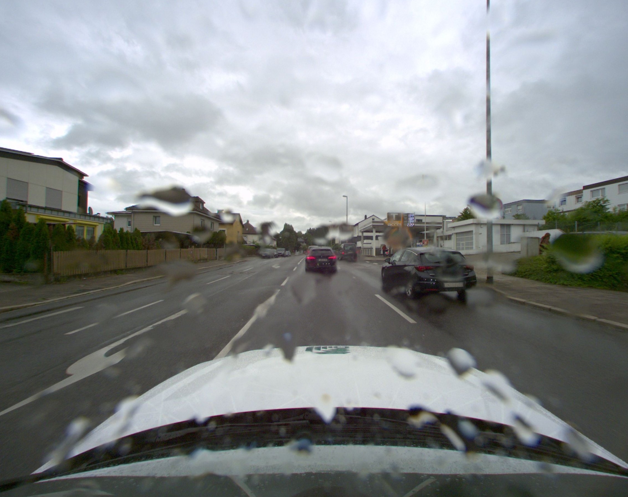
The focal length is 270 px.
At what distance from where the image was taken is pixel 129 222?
134 ft

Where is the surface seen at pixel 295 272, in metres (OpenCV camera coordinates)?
(-1.07, 1.39, 15.90)

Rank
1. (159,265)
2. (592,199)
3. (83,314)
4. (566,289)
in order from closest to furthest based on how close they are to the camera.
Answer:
1. (83,314)
2. (566,289)
3. (159,265)
4. (592,199)

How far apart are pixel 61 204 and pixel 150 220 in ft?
48.9

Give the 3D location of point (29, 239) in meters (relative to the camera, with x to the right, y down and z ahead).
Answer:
(-11.44, -0.38, 11.23)

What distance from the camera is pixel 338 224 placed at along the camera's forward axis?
4533cm

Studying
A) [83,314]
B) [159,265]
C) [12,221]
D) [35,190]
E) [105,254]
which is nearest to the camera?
[83,314]

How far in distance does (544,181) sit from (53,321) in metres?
13.4

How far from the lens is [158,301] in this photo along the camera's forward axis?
7.91m

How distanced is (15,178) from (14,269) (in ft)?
38.9

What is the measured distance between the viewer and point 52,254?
10.8 m

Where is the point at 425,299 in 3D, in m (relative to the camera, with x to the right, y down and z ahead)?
(2.82, 1.26, 6.68)

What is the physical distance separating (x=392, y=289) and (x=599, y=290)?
18.7 feet

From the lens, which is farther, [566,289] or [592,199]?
[592,199]

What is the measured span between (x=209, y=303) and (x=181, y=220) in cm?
3282

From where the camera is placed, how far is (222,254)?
100 feet

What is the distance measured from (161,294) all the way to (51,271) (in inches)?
213

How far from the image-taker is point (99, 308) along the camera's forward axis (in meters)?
7.18

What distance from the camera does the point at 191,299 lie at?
8.10m

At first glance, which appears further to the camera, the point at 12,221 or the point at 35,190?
the point at 35,190

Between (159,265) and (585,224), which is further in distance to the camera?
(585,224)

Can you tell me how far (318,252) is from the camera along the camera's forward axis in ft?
47.4

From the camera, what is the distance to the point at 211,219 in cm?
4267
